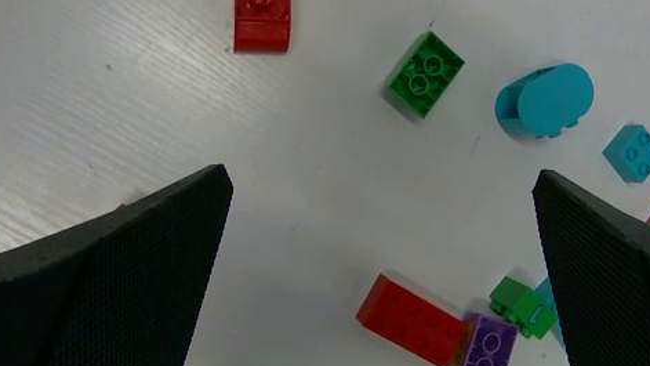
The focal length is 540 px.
1. If the robot picked up the green lego near (520,305), which horizontal direction would it need to carry it to reach the red lego near (413,319)?
Left.
2. What camera-frame translation would place the rounded teal lego near (545,100) exactly where the green lego near (520,305) is (left/right, up/down, forward/back)? Give it in metres. Round it.
Left by 0.02 meters / down by 0.13 meters / back by 0.01 meters.
3. Moving the rounded teal lego near (545,100) toward the red lego near (413,319): up or down, as seen in the picture?
Down.
4. Is the 0.01 meters finger gap wide enough to fit the green lego near (520,305)?
No.
5. The rounded teal lego near (545,100) needs to end up where the purple lego near (480,365) is; how far left/right, up/down and forward/back should it go by the camera's axes? Give it in metres. Round it.
Left by 0.04 meters / down by 0.17 meters / back by 0.01 meters.
